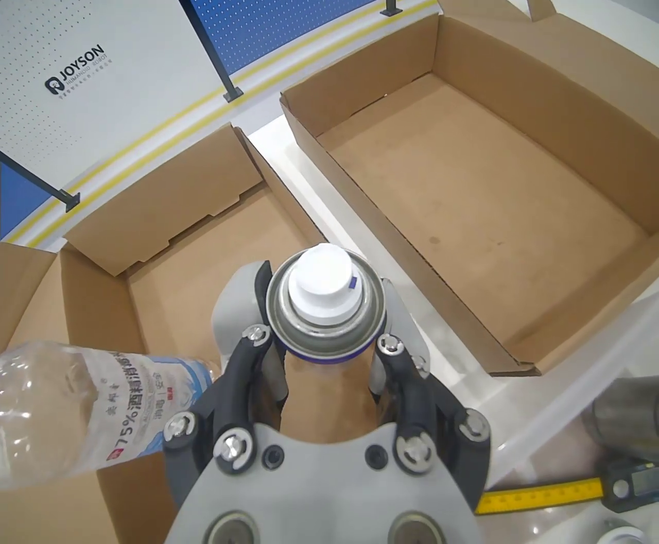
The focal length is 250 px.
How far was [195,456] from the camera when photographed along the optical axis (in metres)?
0.07

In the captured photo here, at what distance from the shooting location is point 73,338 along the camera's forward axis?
195 millimetres

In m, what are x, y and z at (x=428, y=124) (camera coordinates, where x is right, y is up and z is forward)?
(0.119, 0.183, 0.277)

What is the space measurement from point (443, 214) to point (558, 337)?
0.464 ft

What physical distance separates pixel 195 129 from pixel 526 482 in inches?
90.73

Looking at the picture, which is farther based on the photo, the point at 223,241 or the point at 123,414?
the point at 223,241

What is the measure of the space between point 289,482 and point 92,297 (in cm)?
28.7

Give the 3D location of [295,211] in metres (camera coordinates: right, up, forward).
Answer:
(-0.027, 0.064, 0.223)

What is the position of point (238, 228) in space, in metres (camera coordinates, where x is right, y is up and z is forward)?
(-0.098, 0.061, 0.277)

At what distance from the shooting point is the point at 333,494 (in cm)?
5.2

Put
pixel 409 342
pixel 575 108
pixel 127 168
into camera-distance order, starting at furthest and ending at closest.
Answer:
pixel 127 168
pixel 575 108
pixel 409 342

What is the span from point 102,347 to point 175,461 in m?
0.21

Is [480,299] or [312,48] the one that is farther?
[312,48]

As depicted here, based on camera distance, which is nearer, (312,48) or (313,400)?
(313,400)

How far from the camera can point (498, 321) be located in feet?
0.64

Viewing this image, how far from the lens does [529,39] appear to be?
0.22 m

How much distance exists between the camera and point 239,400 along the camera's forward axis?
0.07m

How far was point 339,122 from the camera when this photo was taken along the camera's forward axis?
0.986 feet

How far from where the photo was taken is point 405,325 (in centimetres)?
10.8

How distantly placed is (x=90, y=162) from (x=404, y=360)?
8.446 ft

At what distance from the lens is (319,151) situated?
223 mm

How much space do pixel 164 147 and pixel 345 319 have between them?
7.437 ft

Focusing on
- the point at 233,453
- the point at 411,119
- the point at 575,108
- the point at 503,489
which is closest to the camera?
the point at 233,453
